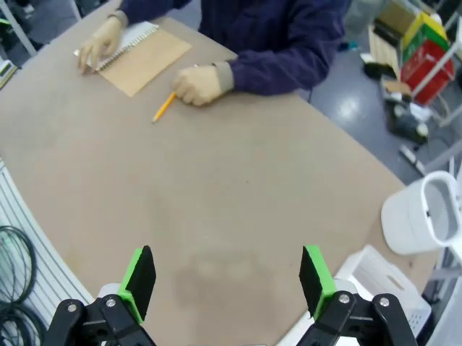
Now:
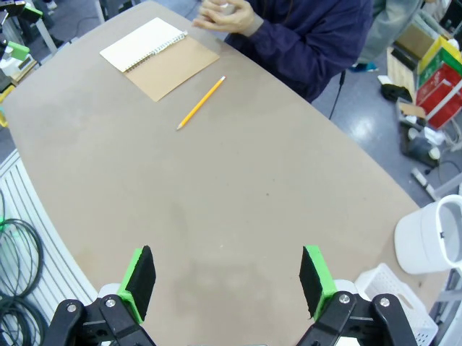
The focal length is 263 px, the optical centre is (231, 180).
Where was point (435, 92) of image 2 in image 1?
[420, 68]
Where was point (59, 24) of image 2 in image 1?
[37, 27]
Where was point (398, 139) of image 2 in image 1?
[384, 117]
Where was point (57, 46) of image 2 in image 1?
[37, 49]
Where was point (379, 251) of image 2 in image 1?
[366, 233]
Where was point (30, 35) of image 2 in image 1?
[9, 41]
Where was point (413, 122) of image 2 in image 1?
[399, 99]
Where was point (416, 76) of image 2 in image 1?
[399, 52]
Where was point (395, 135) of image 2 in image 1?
[380, 113]
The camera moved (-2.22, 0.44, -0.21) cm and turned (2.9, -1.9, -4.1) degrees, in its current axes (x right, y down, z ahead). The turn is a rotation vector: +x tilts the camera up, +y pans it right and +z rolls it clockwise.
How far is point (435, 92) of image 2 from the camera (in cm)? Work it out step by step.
Same point in image 1: (420, 68)
Lens distortion: too large to triangulate
Estimated depth: about 151.2 cm
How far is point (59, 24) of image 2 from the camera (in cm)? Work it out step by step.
Same point in image 1: (37, 27)
Lens distortion: too large to triangulate
Estimated depth: about 198.2 cm
